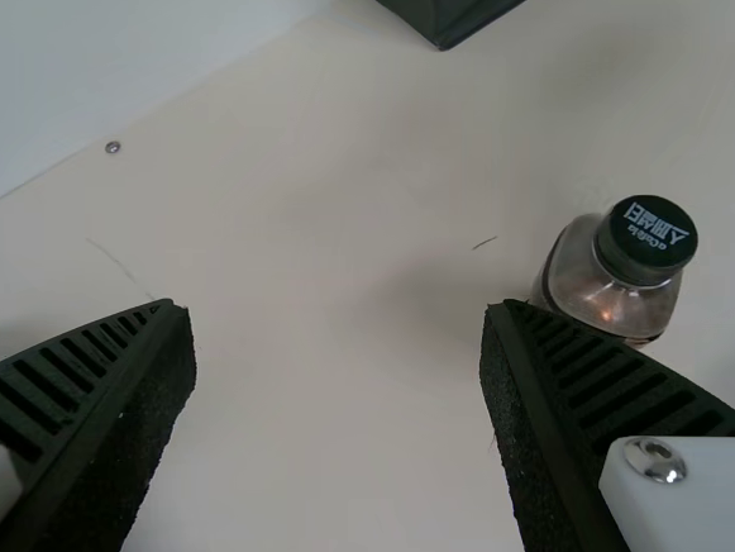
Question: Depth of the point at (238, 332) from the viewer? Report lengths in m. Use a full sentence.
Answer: The distance between the lens and the point at (238, 332) is 0.388 m.

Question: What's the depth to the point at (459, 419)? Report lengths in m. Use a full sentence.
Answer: From the look of it, the point at (459, 419) is 0.349 m from the camera.

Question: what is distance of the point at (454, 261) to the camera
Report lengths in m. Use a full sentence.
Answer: From the viewpoint of this photo, the point at (454, 261) is 0.398 m away.

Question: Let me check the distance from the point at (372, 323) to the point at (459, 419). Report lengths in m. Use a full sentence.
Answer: A straight line from the point at (372, 323) to the point at (459, 419) would be 0.095 m long.

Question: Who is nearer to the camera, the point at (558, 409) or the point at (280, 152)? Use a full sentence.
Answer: Comparing the point at (558, 409) and the point at (280, 152), the smaller distance from the camera belongs to the point at (558, 409).

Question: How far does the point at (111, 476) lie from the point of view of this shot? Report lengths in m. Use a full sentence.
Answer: The point at (111, 476) appears at a camera distance of 0.079 m.

